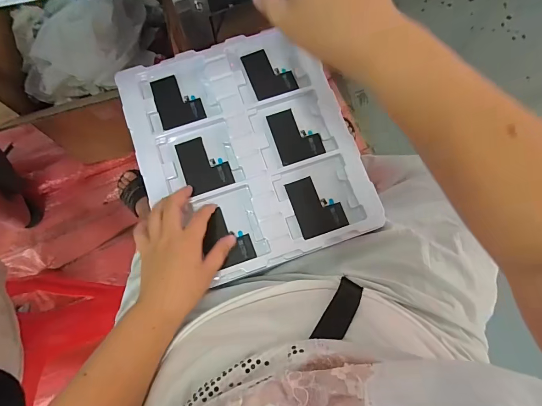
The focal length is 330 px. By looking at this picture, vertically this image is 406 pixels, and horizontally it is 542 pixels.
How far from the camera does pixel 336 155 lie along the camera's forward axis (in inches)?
17.19

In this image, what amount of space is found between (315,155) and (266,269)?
0.163 meters

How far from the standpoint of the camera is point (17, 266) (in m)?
0.952

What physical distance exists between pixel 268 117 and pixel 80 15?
0.550 meters

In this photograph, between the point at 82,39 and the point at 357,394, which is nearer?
the point at 357,394

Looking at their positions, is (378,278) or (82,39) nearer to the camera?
(378,278)

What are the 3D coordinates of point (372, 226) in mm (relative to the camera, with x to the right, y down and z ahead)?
(128, 29, 412)

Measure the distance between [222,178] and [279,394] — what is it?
29.2 centimetres

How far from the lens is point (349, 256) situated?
43.1 cm

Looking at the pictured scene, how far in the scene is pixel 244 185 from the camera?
0.427 metres

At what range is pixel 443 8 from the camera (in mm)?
1140

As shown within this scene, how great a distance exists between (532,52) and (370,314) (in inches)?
49.79

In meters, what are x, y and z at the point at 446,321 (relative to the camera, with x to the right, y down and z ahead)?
(0.200, 0.136, 0.374)

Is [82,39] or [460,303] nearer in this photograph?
[460,303]

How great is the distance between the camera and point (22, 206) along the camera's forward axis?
0.973 metres

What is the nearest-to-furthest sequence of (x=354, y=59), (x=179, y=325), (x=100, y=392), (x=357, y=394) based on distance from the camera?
(x=357, y=394)
(x=354, y=59)
(x=100, y=392)
(x=179, y=325)

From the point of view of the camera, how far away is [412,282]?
1.273 ft

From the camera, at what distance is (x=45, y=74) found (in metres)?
0.725

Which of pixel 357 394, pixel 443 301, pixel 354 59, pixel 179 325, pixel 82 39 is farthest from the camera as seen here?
pixel 82 39

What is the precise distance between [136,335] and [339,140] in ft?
1.076

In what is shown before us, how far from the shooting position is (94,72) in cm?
72.6

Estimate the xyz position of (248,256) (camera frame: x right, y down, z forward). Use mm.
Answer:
(-27, 67, 411)

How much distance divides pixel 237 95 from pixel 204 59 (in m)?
0.071
